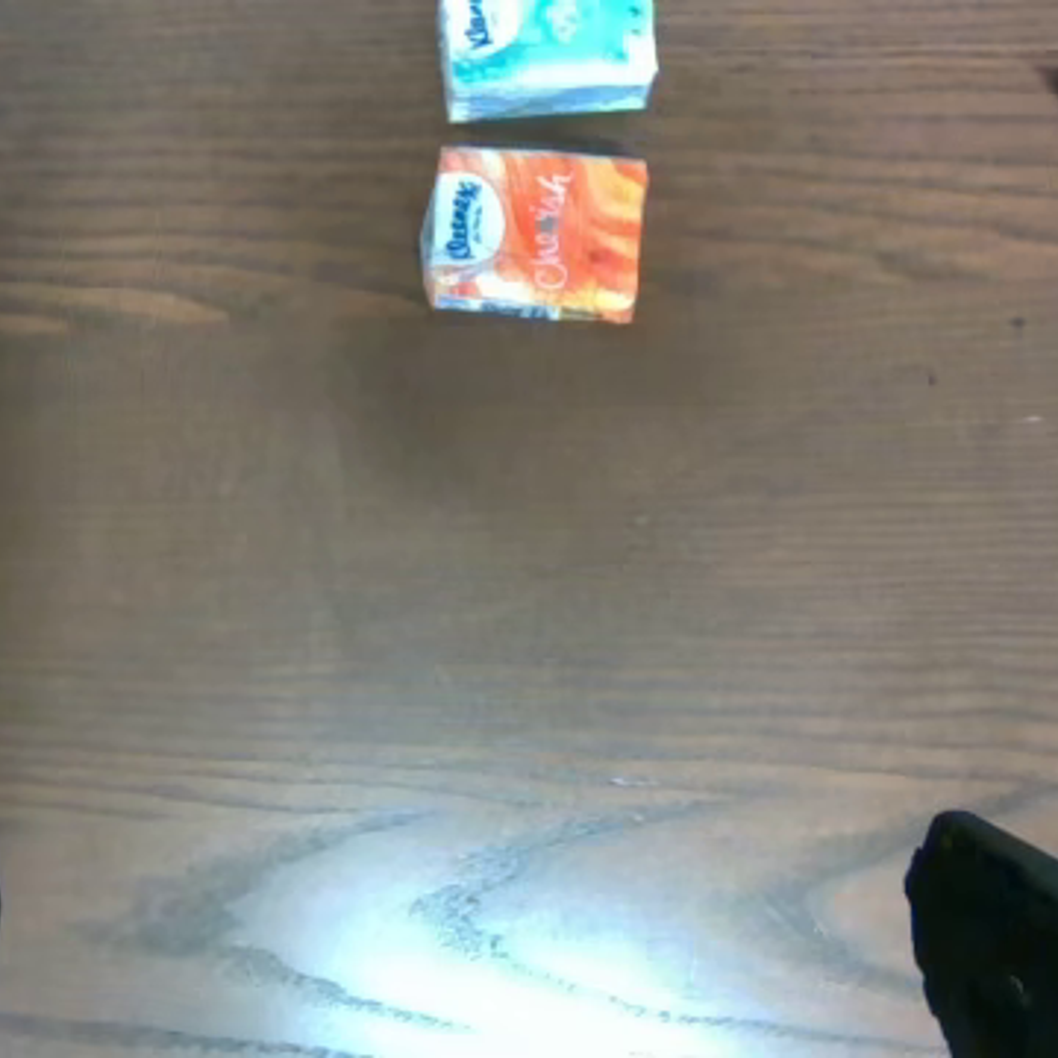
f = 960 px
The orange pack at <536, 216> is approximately 0.07 m in width.
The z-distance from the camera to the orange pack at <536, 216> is 0.33 m.
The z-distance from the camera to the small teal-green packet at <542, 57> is 0.33 m.
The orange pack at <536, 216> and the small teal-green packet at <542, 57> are 0.06 m apart.
